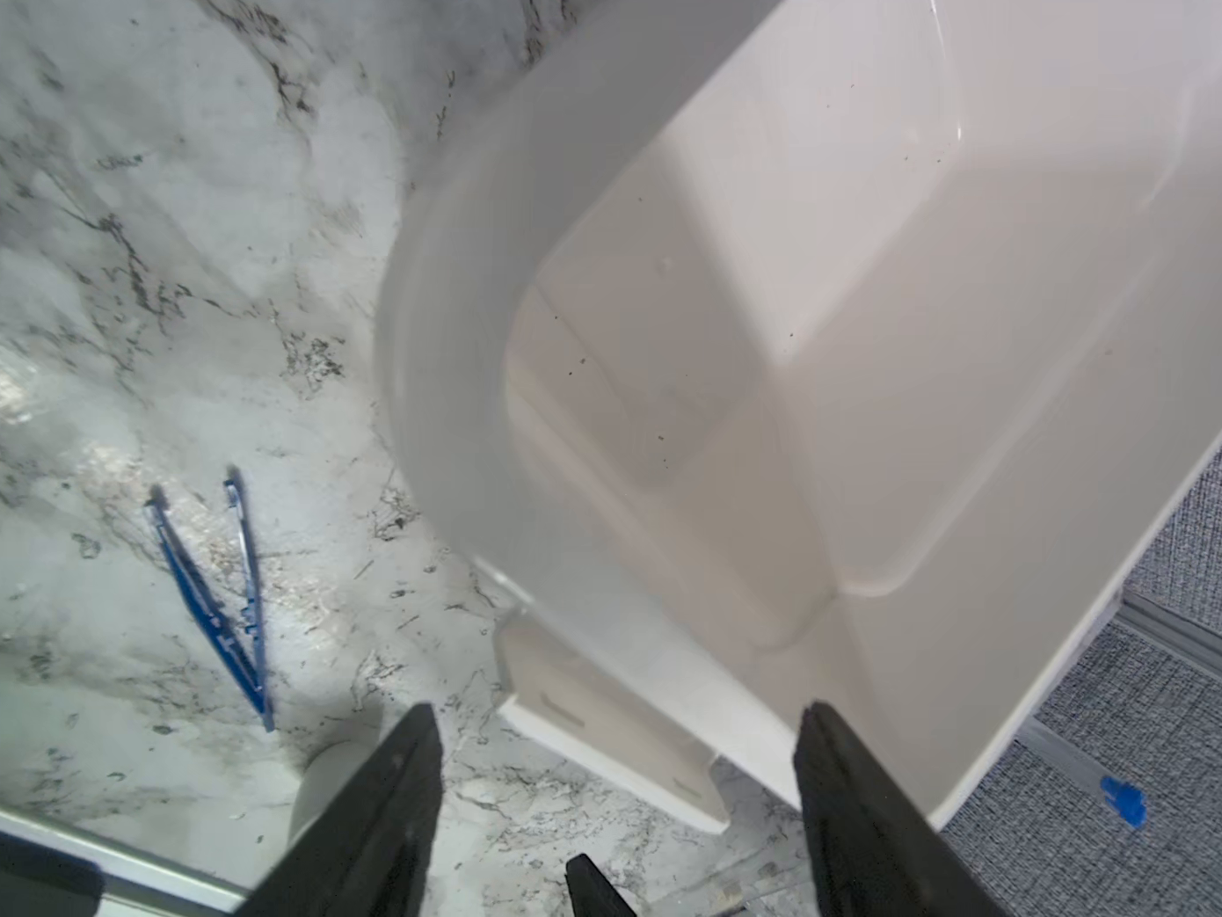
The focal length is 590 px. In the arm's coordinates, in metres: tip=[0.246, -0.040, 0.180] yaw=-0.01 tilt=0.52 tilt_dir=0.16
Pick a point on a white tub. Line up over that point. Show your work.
White tub: pixel (441, 318)
Going straight down, the gripper lands at: (393, 388)
Error right in the image ≈ -0.019 m, after correcting for the viewing angle (in raw pixels, the point is right of the landing spot)
Error up in the image ≈ 0.067 m
Image right, in the arm's axes = (cos(yaw), sin(yaw)) = (cos(-0.01), sin(-0.01)) = (1.000, -0.010)
Image up, in the arm's axes = (-sin(yaw), cos(yaw)) = (0.010, 1.000)
Move = error right × image right + error up × image up = -0.019 × (1.000, -0.010) + 0.067 × (0.010, 1.000) = (-0.018, 0.067) m
Target = tip + move = (0.246, -0.040) + (-0.018, 0.067) = (0.228, 0.027) m
Distance to move = √((-0.018)² + 0.067²) = 0.069 m
Lined up already (within 0.02 m)? 0.069 ≥ 0.02, so no
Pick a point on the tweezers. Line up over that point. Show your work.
Tweezers: pixel (220, 628)
Going straight down, the gripper lands at: (393, 388)
Error right in the image ≈ -0.075 m
Error up in the image ≈ -0.079 m
Image right, in the arm's axes = (cos(yaw), sin(yaw)) = (cos(-0.01), sin(-0.01)) = (1.000, -0.010)
Image up, in the arm's axes = (-sin(yaw), cos(yaw)) = (0.010, 1.000)
Move = error right × image right + error up × image up = -0.075 × (1.000, -0.010) + (-0.079) × (0.010, 1.000) = (-0.076, -0.078) m
Target = tip + move = (0.246, -0.040) + (-0.076, -0.078) = (0.170, -0.118) m
Distance to move = √((-0.076)² + (-0.078)²) = 0.109 m
Lined up already (within 0.02 m)? 0.109 ≥ 0.02, so no
